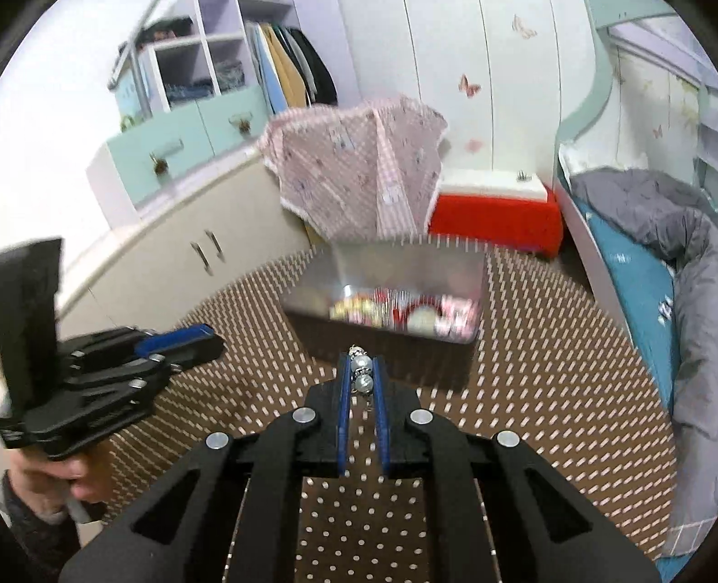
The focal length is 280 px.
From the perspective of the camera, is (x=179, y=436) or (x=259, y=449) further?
(x=179, y=436)

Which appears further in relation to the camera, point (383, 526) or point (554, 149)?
point (554, 149)

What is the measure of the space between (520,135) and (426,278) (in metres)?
1.500

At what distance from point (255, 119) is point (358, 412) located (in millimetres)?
1205

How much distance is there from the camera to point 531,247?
1.248m

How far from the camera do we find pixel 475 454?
6.4 cm

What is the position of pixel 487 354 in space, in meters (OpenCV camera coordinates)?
(0.107, 0.052, 0.213)

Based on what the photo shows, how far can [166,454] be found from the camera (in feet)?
0.598

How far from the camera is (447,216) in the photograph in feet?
4.361

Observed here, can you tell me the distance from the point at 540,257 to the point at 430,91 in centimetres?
108.3

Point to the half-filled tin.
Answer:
(476, 287)

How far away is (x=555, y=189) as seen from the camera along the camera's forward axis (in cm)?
121.7

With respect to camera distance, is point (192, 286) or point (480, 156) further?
point (480, 156)

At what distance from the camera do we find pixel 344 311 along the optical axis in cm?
27.5

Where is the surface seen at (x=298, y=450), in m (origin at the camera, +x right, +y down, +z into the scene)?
(-0.016, 0.043, 0.066)

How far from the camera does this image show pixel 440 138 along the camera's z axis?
48.29 inches

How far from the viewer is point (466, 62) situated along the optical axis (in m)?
1.014

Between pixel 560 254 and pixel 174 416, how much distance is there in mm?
1735
